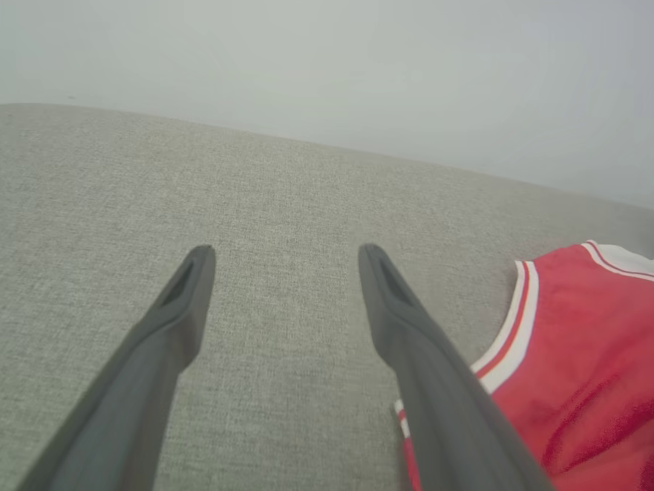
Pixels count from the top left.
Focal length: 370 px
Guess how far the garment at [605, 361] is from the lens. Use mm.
194 millimeters

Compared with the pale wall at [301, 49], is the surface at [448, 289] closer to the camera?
yes

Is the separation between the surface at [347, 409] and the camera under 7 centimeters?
no

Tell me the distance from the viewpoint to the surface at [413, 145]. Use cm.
55.5 centimeters

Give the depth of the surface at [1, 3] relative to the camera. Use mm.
404 millimeters

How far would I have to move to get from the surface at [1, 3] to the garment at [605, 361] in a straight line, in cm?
70.4 centimeters

